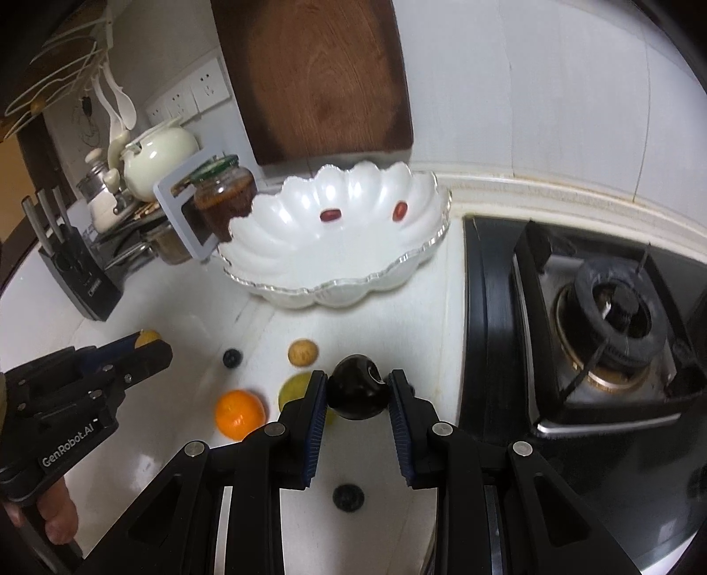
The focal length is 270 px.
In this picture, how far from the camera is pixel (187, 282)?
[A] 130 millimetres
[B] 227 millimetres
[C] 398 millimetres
C
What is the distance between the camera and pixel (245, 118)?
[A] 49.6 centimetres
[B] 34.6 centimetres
B
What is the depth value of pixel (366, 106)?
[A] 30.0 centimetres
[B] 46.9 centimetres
A
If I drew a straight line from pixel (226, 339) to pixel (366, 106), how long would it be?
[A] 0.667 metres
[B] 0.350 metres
B
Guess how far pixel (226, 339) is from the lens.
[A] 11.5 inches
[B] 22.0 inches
A
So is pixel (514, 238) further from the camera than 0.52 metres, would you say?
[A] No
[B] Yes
A
